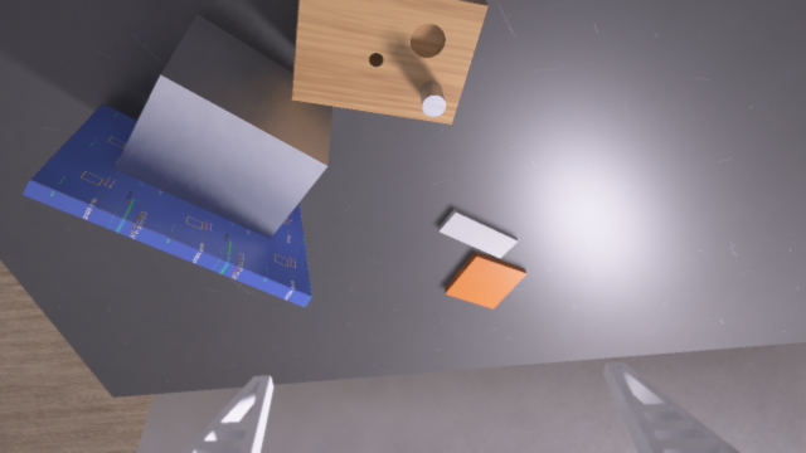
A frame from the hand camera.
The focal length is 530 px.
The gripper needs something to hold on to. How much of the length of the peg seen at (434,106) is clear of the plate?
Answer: approx. 0.016 m
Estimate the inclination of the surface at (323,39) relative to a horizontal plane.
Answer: approx. 0 deg
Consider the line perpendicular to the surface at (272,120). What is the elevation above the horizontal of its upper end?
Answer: approx. 0 deg
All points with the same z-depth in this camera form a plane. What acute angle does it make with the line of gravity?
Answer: approx. 48 deg
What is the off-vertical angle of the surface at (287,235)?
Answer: approx. 16 deg
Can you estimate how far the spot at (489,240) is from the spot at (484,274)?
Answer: approx. 0.041 m
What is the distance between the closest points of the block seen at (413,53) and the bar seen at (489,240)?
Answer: approx. 0.118 m
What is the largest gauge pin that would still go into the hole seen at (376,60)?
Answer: approx. 0.008 m
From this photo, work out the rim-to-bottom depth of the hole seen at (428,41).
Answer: approx. 0.006 m
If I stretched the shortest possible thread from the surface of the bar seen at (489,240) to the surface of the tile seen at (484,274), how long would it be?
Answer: approx. 0.005 m
